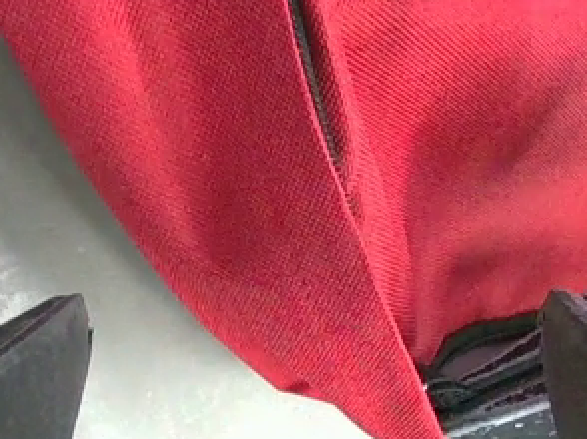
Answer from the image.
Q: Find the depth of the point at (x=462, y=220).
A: About 25 cm
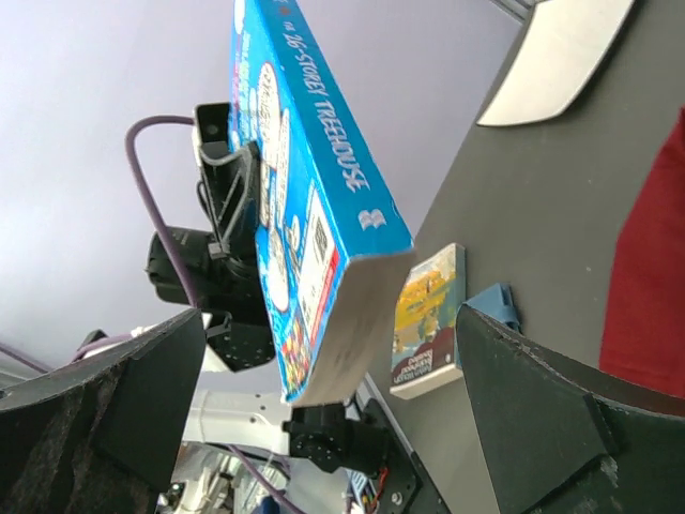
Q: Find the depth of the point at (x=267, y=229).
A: About 23 cm
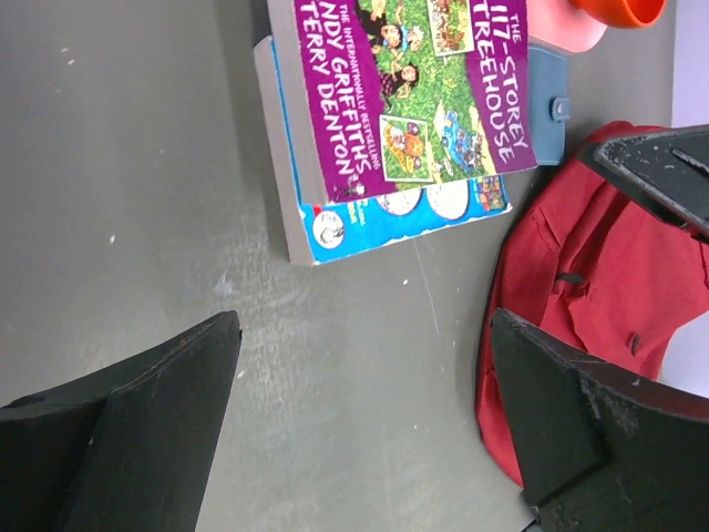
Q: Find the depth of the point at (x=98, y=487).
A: About 7 cm
